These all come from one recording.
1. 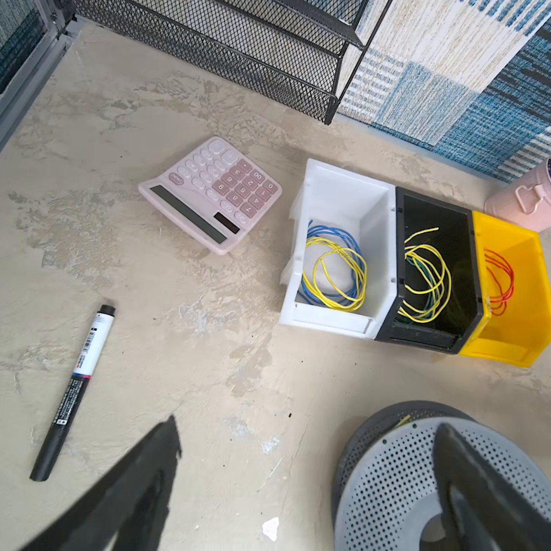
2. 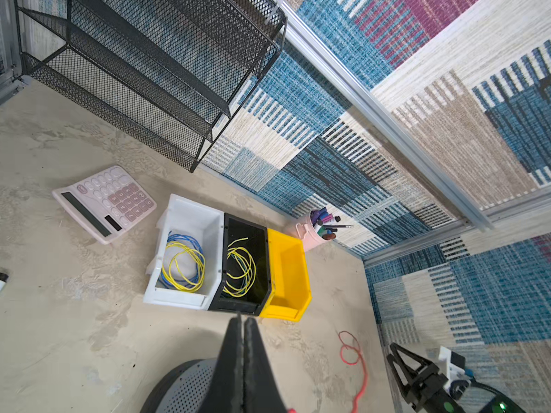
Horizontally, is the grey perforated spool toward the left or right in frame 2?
left
